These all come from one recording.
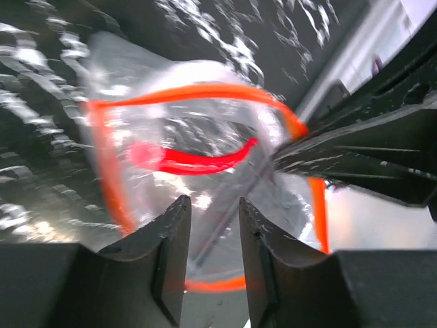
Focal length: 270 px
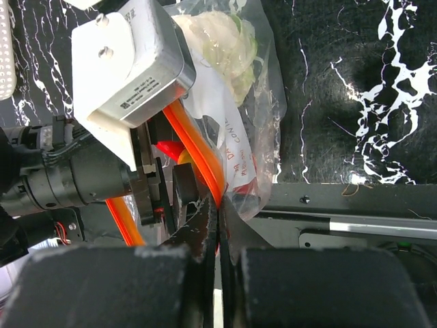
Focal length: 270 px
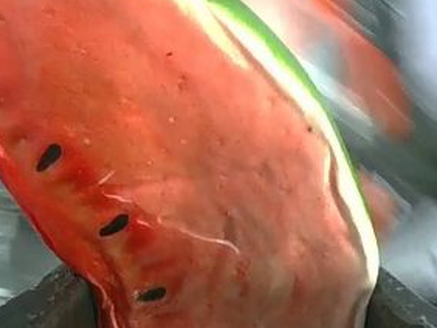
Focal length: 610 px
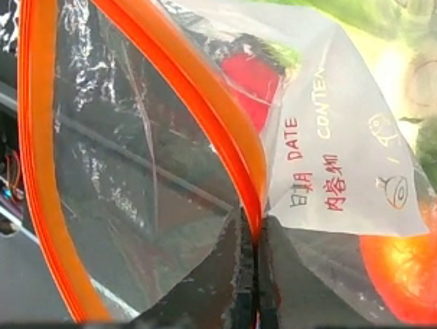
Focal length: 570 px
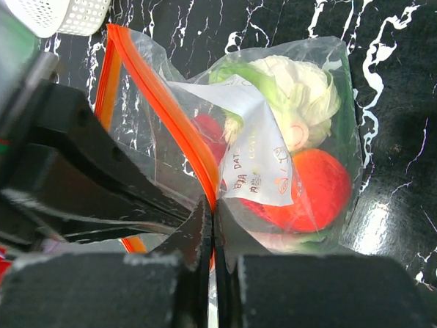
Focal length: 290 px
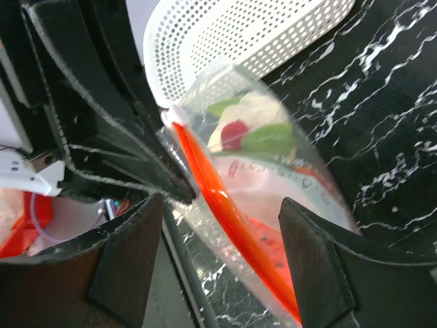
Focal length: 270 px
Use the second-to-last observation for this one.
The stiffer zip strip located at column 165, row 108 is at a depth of 12.7 cm.
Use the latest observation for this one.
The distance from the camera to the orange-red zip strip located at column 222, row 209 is 14.5 cm.
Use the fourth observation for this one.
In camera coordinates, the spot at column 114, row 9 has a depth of 13.3 cm.
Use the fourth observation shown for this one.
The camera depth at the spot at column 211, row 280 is 9.8 cm.
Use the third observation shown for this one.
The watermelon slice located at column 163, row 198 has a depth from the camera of 10.7 cm.
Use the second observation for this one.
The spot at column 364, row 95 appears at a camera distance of 24.7 cm.
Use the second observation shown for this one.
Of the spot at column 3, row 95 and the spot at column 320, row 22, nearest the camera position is the spot at column 320, row 22.
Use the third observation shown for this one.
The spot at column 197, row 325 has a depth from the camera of 11.6 cm.
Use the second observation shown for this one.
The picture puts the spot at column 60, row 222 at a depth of 53.6 cm.
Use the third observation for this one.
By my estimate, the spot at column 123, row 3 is 9.6 cm from the camera.
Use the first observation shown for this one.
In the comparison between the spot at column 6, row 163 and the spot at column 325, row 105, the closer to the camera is the spot at column 6, row 163.
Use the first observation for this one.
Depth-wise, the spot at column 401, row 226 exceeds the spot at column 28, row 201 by 26.2 cm.
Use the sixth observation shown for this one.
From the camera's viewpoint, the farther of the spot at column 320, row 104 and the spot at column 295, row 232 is the spot at column 320, row 104.
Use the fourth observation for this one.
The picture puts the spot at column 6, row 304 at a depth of 63.8 cm.
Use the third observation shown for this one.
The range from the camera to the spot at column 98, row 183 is 10.6 cm.
